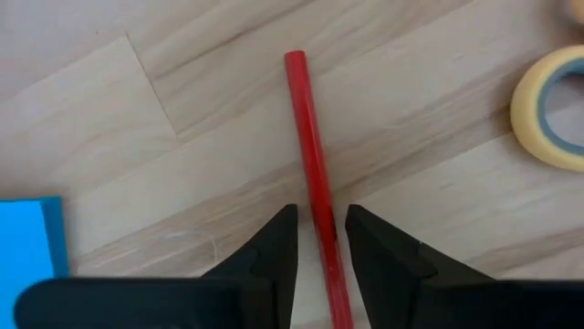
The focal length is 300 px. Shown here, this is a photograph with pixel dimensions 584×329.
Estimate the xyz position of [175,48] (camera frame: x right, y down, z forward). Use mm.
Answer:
(-38, -38, 95)

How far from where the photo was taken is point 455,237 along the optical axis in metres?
0.10

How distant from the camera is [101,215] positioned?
0.11 meters

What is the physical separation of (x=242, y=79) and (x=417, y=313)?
3.13 inches

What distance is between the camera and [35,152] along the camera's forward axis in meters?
0.10

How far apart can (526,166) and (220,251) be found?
106 mm

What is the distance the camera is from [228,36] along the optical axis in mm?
93

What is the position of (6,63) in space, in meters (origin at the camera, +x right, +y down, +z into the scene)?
(-0.097, -0.035, 0.099)

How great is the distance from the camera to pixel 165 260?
4.23 inches

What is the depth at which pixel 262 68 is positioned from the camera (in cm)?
9.4

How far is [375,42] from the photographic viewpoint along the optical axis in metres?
0.09

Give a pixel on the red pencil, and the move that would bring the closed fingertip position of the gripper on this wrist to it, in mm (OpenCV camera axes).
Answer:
(312, 184), offset (-4, -12, -10)

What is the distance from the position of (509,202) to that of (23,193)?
17.0 cm

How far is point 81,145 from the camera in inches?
4.03

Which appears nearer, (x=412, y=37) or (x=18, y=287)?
(x=412, y=37)

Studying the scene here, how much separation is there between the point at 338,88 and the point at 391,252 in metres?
0.05
